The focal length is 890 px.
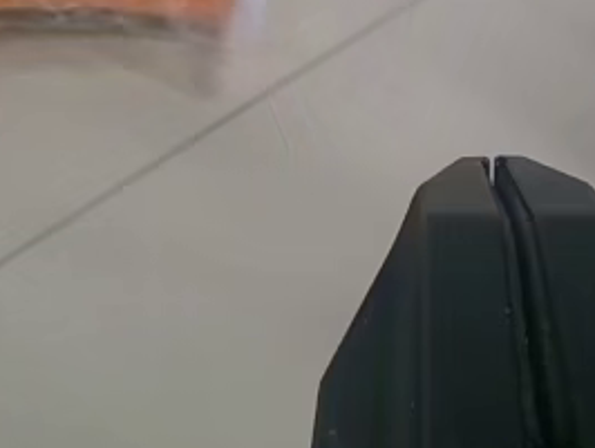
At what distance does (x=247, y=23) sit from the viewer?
12.46 inches

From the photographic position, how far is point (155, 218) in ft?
0.846

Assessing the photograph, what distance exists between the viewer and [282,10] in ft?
1.048

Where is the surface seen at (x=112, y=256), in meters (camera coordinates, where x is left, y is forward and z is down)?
(0.049, 0.250, 0.008)

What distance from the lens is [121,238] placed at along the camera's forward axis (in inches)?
10.02

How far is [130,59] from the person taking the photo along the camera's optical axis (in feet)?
1.015

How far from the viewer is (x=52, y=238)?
0.841 ft

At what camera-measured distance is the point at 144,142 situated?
0.281 m

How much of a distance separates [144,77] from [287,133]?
0.059 metres

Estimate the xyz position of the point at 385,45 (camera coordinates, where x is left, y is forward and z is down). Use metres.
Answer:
(-0.030, 0.300, -0.061)

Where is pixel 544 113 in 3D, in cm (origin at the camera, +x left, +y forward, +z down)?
(-7.6, 26.4, -3.4)

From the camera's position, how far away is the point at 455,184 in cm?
8.3

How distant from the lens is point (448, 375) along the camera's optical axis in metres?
0.062
